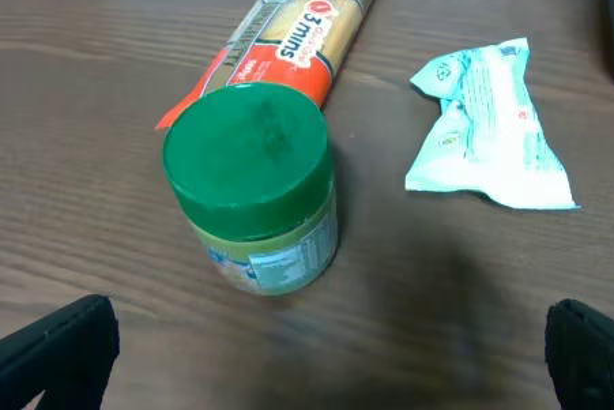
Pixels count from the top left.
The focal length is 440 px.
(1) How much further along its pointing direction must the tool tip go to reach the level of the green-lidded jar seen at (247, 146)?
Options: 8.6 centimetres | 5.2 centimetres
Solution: 8.6 centimetres
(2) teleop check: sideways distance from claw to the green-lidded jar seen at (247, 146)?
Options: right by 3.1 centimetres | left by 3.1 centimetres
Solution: left by 3.1 centimetres
